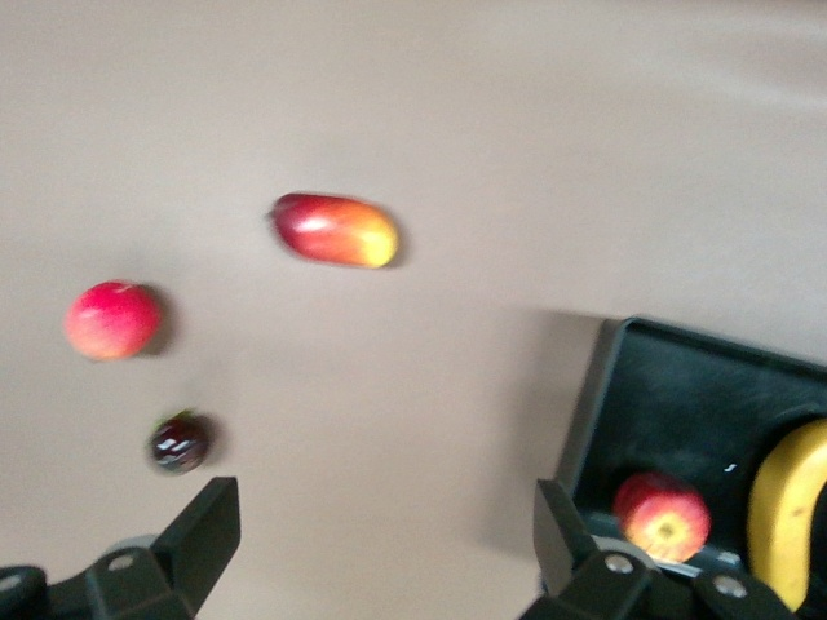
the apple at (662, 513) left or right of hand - Right.
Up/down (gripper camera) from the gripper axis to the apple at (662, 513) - Down.
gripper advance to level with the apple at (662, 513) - 24.2 cm.
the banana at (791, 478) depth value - 41.6 cm.
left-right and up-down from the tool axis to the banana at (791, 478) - 32.3 cm right / 9.6 cm down.
